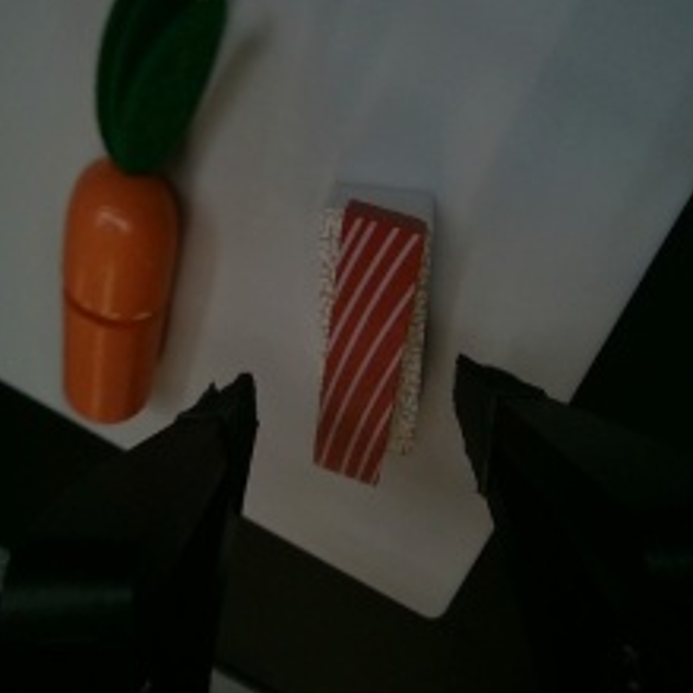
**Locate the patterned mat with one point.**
Not in this picture.

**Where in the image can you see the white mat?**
(555, 118)

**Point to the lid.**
Not in this picture.

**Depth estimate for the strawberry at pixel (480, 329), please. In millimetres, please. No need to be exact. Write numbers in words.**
Strawberry not found.

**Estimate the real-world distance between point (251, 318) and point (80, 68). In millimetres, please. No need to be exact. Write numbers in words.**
One hundred two millimetres.

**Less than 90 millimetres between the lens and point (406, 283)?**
Nope.

